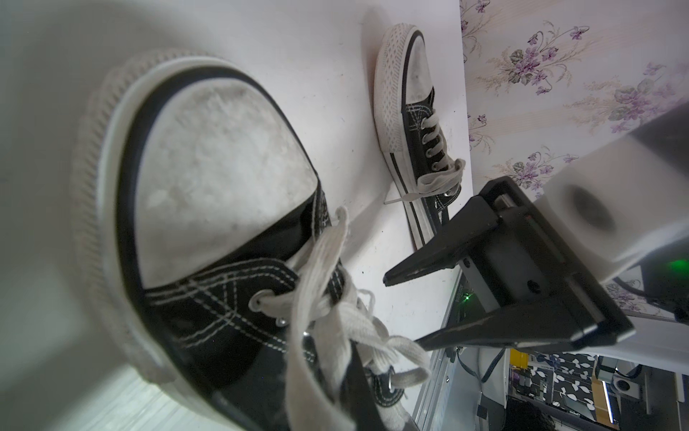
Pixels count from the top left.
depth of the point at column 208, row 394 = 83 millimeters
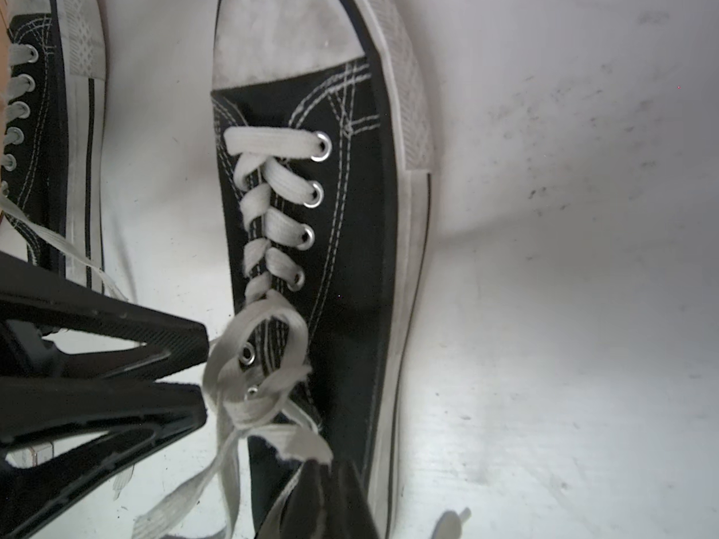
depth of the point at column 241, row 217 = 150 millimeters
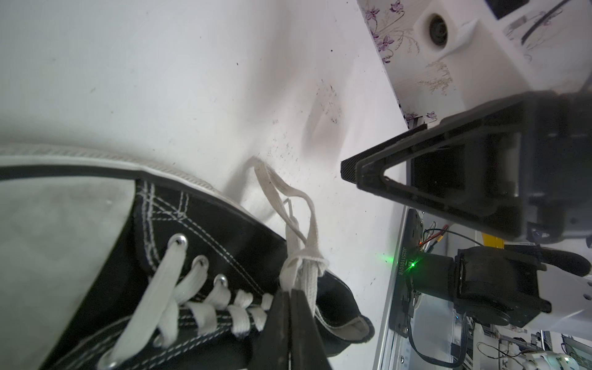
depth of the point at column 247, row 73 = 156 millimeters
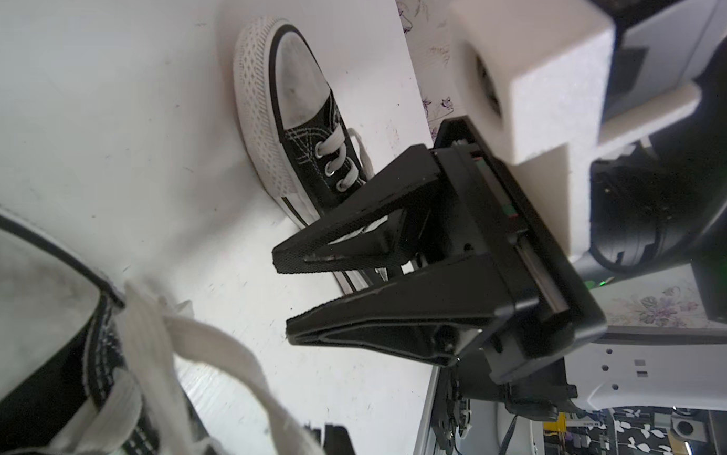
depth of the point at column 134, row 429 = 92 millimeters
